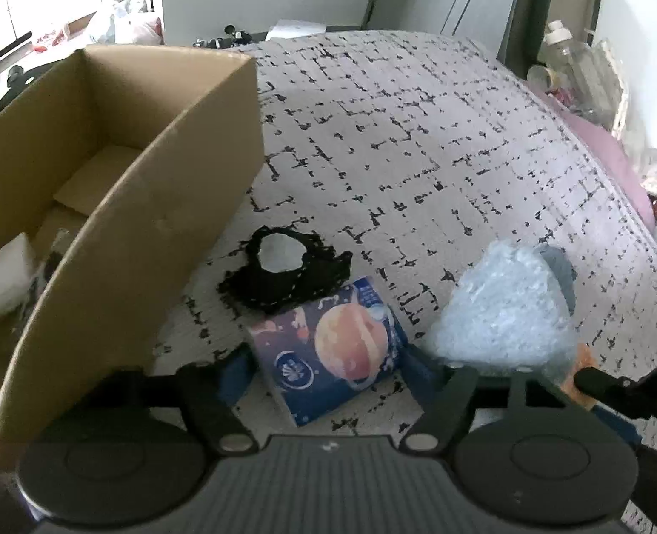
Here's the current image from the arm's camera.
Depth-wise, of the spot at pixel (407, 306) and the spot at pixel (446, 113), the nearer is the spot at pixel (407, 306).
From where the picture was taken, the spot at pixel (375, 23) is about 1112 millimetres away.
The distance from the camera to the spot at pixel (547, 323) is 97 millimetres.
The distance between the lens and the spot at pixel (139, 320) is 111 millimetres.
Of the spot at pixel (448, 212) and the spot at pixel (183, 56), the one nearer the lens is the spot at pixel (183, 56).
The distance separating the spot at pixel (183, 56) and the spot at pixel (448, 212) is roughly 198 millimetres.
Between the spot at pixel (446, 113) and the spot at pixel (407, 306), the distance is 210 millimetres.
